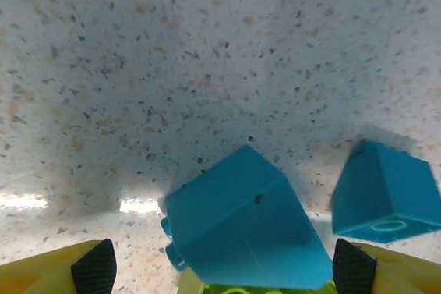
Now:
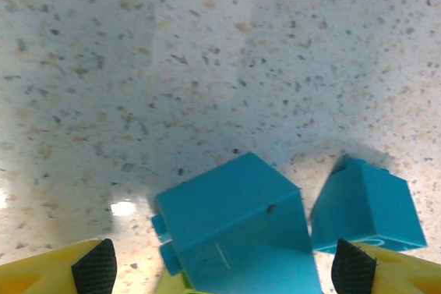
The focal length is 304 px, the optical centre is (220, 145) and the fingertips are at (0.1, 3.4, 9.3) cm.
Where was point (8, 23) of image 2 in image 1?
[43, 33]
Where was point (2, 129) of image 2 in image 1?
[42, 126]
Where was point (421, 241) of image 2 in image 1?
out of view
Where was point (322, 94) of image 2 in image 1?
[334, 80]
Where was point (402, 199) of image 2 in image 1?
[423, 180]
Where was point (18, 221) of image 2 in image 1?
[58, 208]
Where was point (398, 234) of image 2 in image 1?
[420, 215]
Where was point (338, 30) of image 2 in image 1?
[345, 15]
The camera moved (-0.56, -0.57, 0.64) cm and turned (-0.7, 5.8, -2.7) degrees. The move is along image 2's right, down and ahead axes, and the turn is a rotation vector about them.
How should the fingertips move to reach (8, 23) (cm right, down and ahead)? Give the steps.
In image 1: (43, 33)
Lens distortion: small
Without the rotation = (43, 33) rotated by (0.7, -5.8, 2.7) degrees = (4, 11)
Parallax in y = 11 - 23 = -12 px
Pixels from centre = 11 - 145 = -134 px
Depth = (focal length * move down - pixels from centre * move ahead) / parallax = (304 * (-0.57) - (-134) * 0.64) / (-12) = (-173.28 - (-85.76)) / (-12) = -87.52 / (-12) = 7.3 cm
Right of the camera = (x - centre x) * depth / focal length = (8 - 220) * 7.3 / 304 = -5.1 cm
Down from the camera = (y - centre y) * depth / focal length = (23 - 145) * 7.3 / 304 = -2.9 cm
From the fingertips = (right, down, depth) - fingertips = (-5.1, -2.9, 7.3) - (0.1, 3.4, 9.3) = (-5.2, -6.3, -2.0) cm
Would the fingertips close on that exact spot? no
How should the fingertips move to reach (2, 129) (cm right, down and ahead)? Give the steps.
In image 1: (42, 126)
Lens distortion: small
Without the rotation = (42, 126) rotated by (0.7, -5.8, 2.7) degrees = (-1, 111)
Parallax in y = 111 - 129 = -18 px
Pixels from centre = 111 - 145 = -34 px
Depth = (focal length * move down - pixels from centre * move ahead) / parallax = (304 * (-0.57) - (-34) * 0.64) / (-18) = (-173.28 - (-21.76)) / (-18) = -151.52 / (-18) = 8.4 cm
Right of the camera = (x - centre x) * depth / focal length = (2 - 220) * 8.4 / 304 = -6.0 cm
Down from the camera = (y - centre y) * depth / focal length = (129 - 145) * 8.4 / 304 = -0.4 cm
From the fingertips = (right, down, depth) - fingertips = (-6.0, -0.4, 8.4) - (0.1, 3.4, 9.3) = (-6.1, -3.8, -0.9) cm
Would the fingertips close on that exact spot? no
